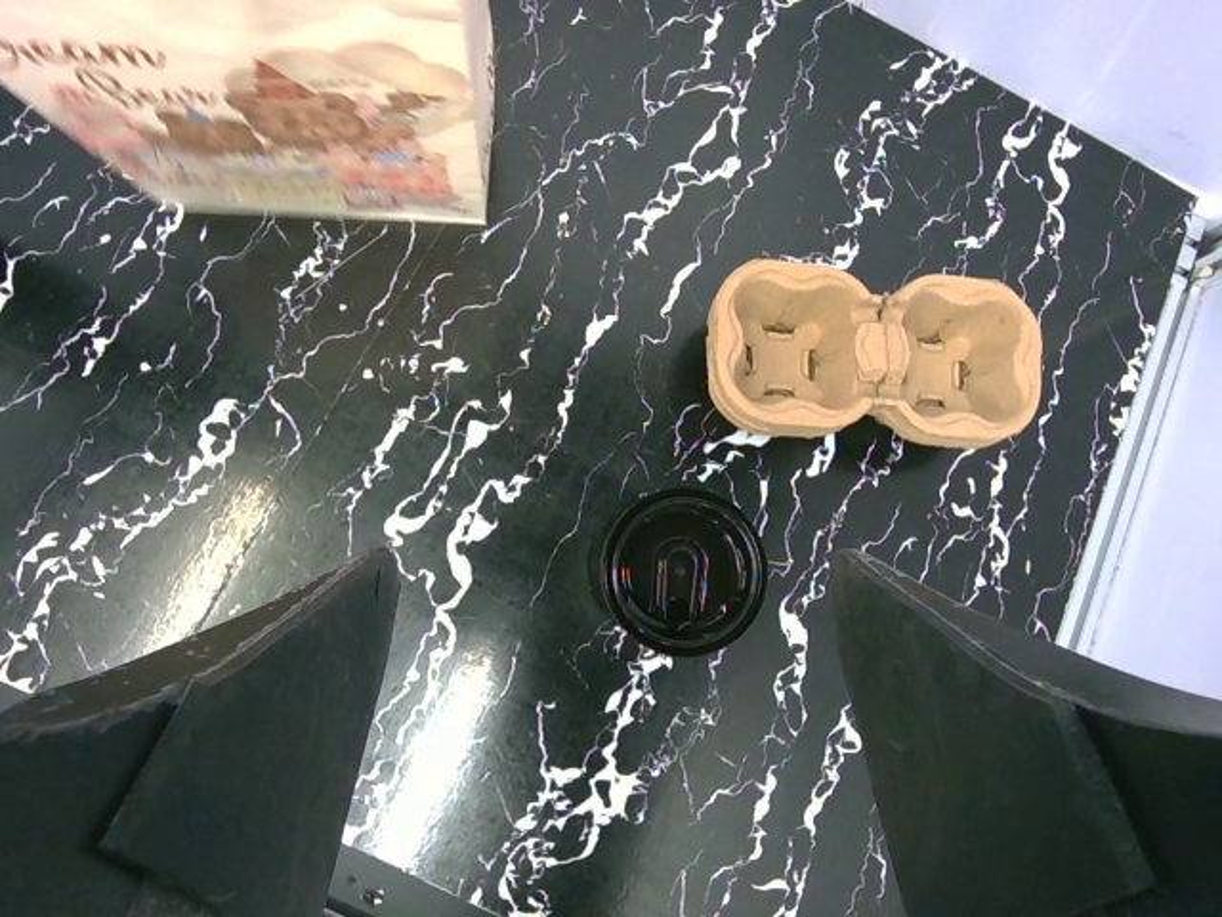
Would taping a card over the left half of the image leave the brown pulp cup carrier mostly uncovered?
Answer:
yes
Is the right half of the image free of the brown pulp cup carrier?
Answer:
no
